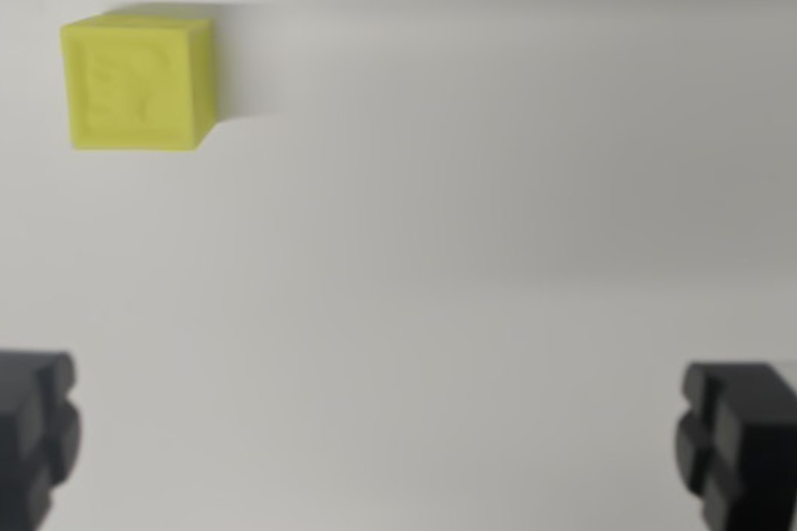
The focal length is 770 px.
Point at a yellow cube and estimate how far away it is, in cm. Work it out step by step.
Location: (138, 85)
Edges: (65, 83), (227, 73)
Apparent span = sqrt((227 - 65)**2 + (83 - 73)**2) = 162 px
Real span ~ 7.8 cm
Depth = focal length * real span / apparent span = 770 * 7.8 / 162 = 37.1 cm
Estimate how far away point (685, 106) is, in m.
0.40
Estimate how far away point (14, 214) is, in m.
0.40
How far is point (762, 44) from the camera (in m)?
0.39
